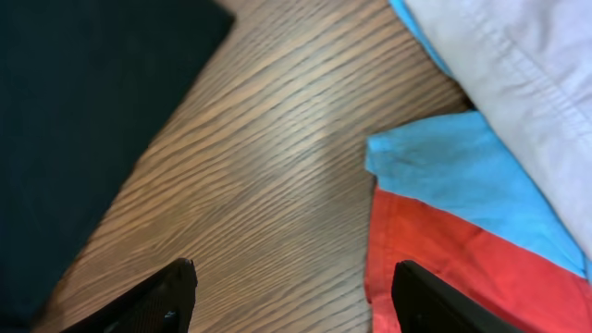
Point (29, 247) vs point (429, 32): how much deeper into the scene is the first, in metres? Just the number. 0.133
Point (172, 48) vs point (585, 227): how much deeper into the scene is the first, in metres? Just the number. 0.053
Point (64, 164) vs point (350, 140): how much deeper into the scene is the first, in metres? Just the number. 0.057
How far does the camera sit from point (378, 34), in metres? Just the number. 0.201
